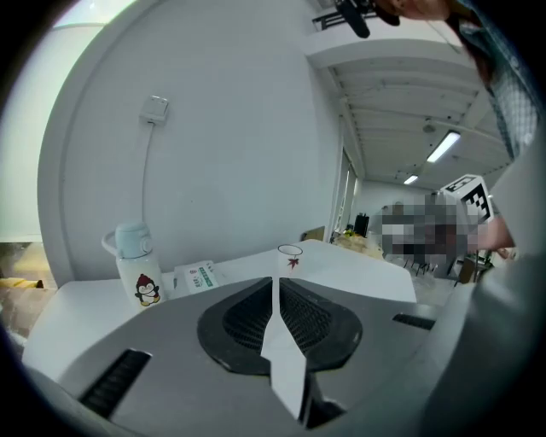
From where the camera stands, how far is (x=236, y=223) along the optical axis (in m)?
0.598

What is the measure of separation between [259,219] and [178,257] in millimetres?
433

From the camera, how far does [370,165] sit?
3.635 metres

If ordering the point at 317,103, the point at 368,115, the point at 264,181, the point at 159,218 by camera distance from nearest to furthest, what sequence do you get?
1. the point at 159,218
2. the point at 264,181
3. the point at 317,103
4. the point at 368,115

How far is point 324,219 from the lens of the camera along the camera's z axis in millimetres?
1617

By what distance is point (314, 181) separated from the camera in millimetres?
1170

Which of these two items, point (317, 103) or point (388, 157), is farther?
point (388, 157)

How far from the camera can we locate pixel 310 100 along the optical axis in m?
0.886

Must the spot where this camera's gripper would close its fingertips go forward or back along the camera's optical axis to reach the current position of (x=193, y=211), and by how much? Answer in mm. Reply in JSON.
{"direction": "forward", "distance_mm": 327}

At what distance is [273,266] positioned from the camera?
472 millimetres

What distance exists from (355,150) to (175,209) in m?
3.566

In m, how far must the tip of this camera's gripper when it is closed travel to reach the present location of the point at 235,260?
0.409

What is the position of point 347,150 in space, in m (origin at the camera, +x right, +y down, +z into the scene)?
(1.684, -1.537, 2.554)

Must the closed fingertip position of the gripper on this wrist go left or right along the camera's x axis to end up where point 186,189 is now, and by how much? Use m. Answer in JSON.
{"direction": "left", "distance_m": 0.322}

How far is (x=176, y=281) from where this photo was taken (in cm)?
22.9

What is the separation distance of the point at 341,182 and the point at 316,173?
2.133 meters

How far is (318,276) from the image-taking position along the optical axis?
1.378ft

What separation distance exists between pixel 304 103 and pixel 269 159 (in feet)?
2.200

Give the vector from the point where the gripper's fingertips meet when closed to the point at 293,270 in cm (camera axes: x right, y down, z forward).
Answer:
(5.0, 11.3, 27.1)

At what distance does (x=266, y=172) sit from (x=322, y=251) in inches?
20.59

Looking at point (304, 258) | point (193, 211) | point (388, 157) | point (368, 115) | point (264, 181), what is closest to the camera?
point (193, 211)

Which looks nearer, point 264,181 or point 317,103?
point 264,181

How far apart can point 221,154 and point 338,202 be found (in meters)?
3.094

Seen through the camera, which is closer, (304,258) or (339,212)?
(304,258)

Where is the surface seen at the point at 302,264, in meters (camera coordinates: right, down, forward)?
(0.114, 0.191, 0.503)

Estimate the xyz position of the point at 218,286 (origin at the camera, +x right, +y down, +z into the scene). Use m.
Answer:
(-0.120, 0.149, 0.247)

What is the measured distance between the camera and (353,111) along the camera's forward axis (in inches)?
62.33
